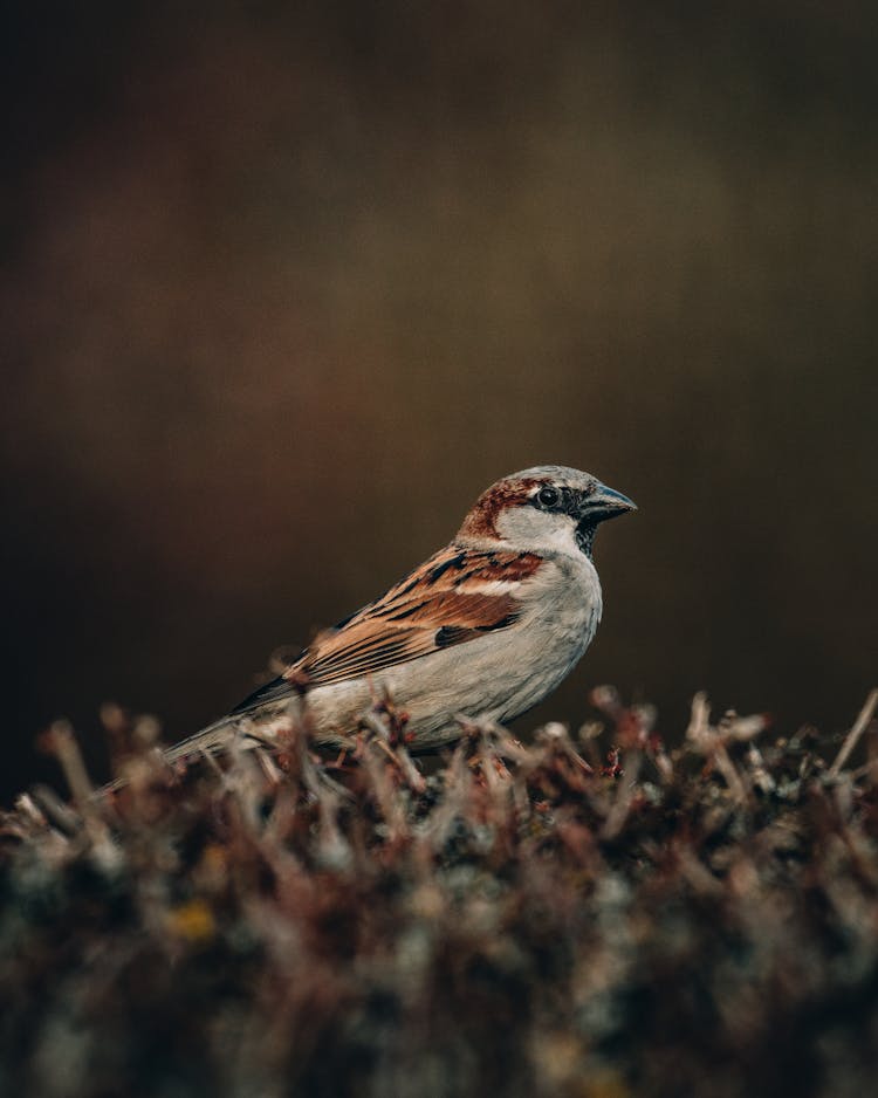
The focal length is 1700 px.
[request] I want the one farther from the camera, the spot at pixel (x=721, y=845) or the house sparrow.
A: the house sparrow B: the spot at pixel (x=721, y=845)
[reply] A
[request] Under 0.3 m from the camera, the spot at pixel (x=662, y=938)?
A: Yes B: No
[reply] A
[request] Depth to the spot at pixel (x=465, y=657), please.
A: 0.69 m B: 0.41 m C: 1.15 m
[reply] B
[request] distance camera the spot at pixel (x=330, y=679)
A: 0.20 m B: 0.41 m
[reply] B
[request] Now find how far the spot at pixel (x=662, y=938) is from the house sparrow @ (x=454, y=623).
A: 0.18 m B: 0.11 m
[reply] A
